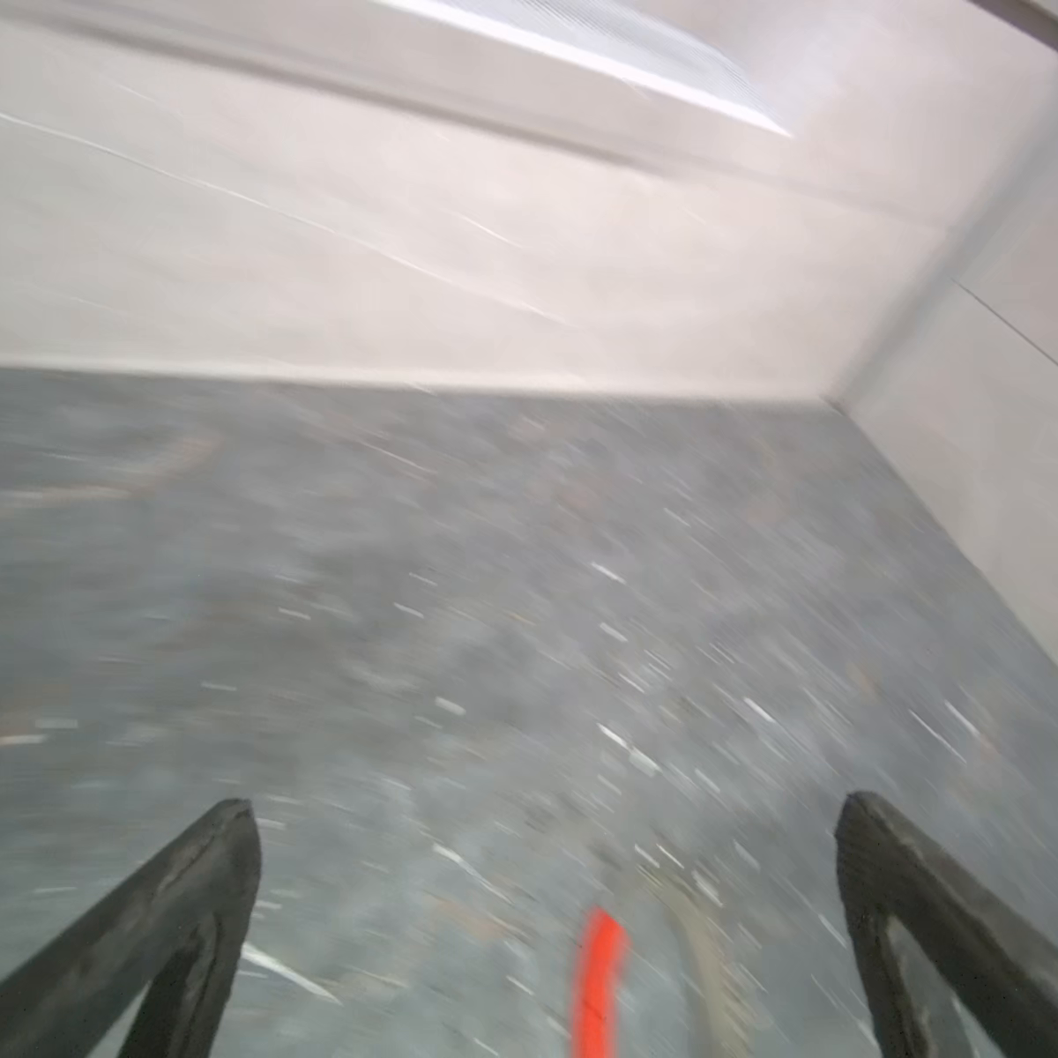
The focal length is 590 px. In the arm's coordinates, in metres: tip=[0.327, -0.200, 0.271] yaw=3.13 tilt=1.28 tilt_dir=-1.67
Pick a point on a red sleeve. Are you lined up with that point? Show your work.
Red sleeve: at (599, 979)
Going straight down, the gripper lands at: (376, 1050)
Offset right in the picture ~ 0.109 m
Offset up in the picture ~ 0.028 m
Picture right, in the arm's axes = (cos(yaw), sin(yaw)) = (cos(3.13), sin(3.13)) = (-1.000, 0.012)
Picture up, in the arm's axes = (-sin(yaw), cos(yaw)) = (-0.012, -1.000)
Move = offset right * picture right + offset up * picture up = 0.109 * (-1.000, 0.012) + 0.028 * (-0.012, -1.000) = (-0.109, -0.027) m
Goal = tip + move = (0.327, -0.200) + (-0.109, -0.027) = (0.218, -0.227) m
Distance to move = sqrt((-0.109)**2 + (-0.027)**2) = 0.112 m
Lined up (within 0.02 m)? 0.112 >= 0.02, so no
